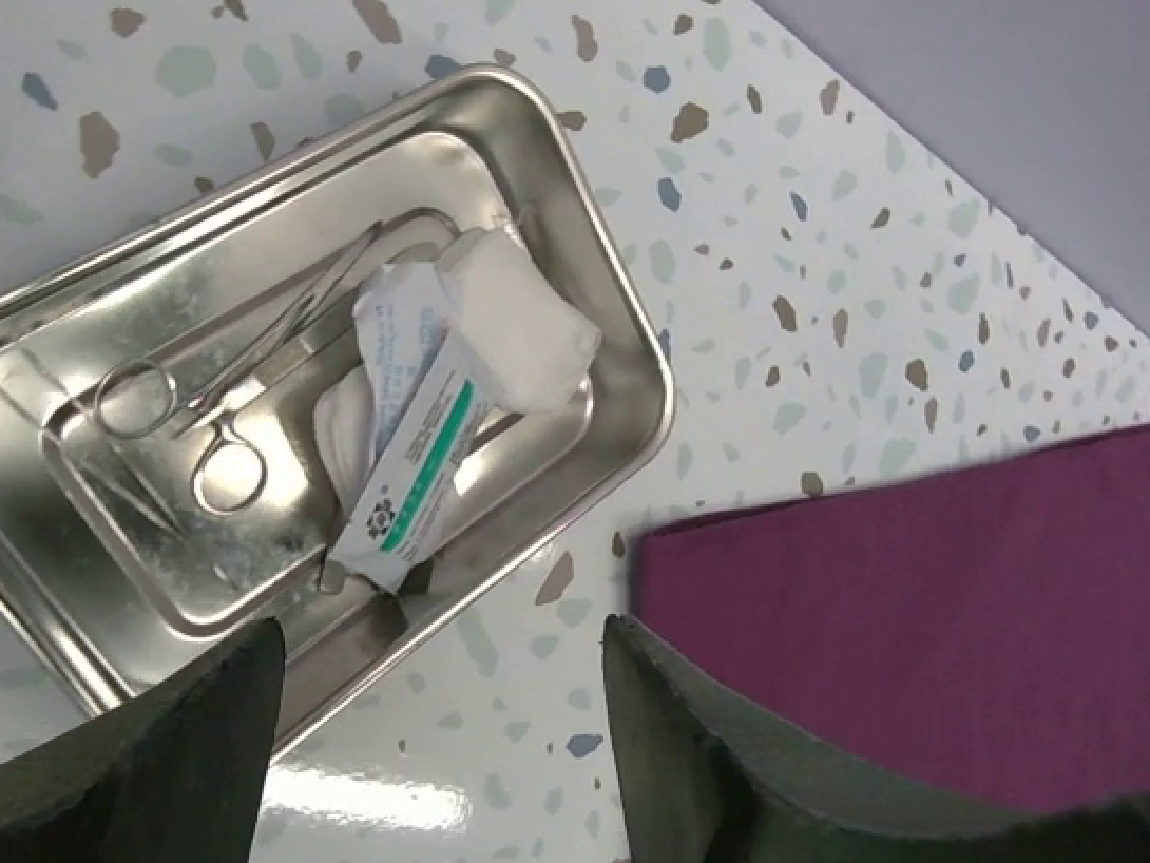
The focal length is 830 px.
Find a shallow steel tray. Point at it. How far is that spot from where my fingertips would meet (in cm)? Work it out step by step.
Where the fingertips would meet: pixel (445, 628), depth ≈ 14.8 cm
Shallow steel tray: pixel (119, 602), depth ≈ 27.6 cm
Forward = object depth − fingertip depth = 27.6 − 14.8 = 12.8 cm
Right of the fingertips ≈ -11.7 cm
Down from the fingertips ≈ 1.3 cm
Total distance = √(forward² + right² + down²) = √(12.8² + (-11.7)² + 1.3²) = 17.4 cm
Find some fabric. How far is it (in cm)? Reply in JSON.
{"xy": [948, 623], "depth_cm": 49.5}
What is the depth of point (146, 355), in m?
0.274
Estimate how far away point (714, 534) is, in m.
0.396
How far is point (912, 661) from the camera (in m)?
0.480
